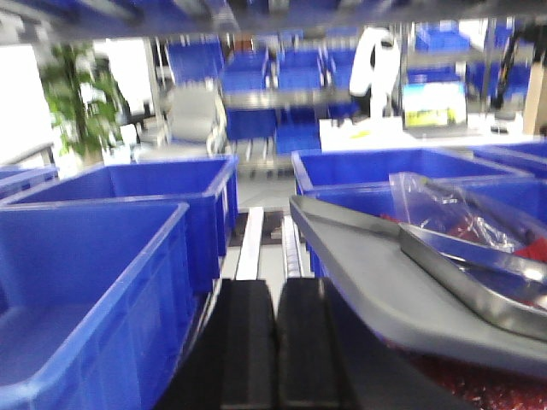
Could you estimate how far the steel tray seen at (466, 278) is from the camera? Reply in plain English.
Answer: The steel tray seen at (466, 278) has a depth from the camera of 32.5 cm.
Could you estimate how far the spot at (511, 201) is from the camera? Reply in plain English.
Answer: The spot at (511, 201) has a depth from the camera of 73.7 cm.
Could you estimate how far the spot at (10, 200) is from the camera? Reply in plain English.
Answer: The spot at (10, 200) has a depth from the camera of 68.1 cm.
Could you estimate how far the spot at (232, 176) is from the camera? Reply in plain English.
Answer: The spot at (232, 176) has a depth from the camera of 92.5 cm.
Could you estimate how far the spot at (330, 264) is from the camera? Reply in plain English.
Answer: The spot at (330, 264) has a depth from the camera of 34.3 cm.
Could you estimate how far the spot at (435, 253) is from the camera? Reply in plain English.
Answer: The spot at (435, 253) has a depth from the camera of 37.7 cm.
